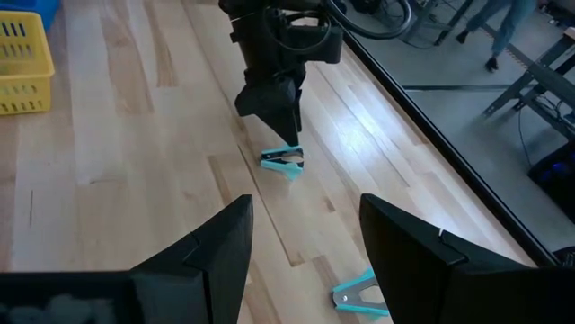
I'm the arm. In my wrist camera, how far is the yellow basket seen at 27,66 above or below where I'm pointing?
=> 4.0 cm up
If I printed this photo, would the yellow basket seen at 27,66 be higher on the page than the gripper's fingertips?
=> yes
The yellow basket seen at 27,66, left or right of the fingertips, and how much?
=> 32.0 cm left
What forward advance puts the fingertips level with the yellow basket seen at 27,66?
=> around 26.8 cm
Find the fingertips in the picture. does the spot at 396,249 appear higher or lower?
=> lower
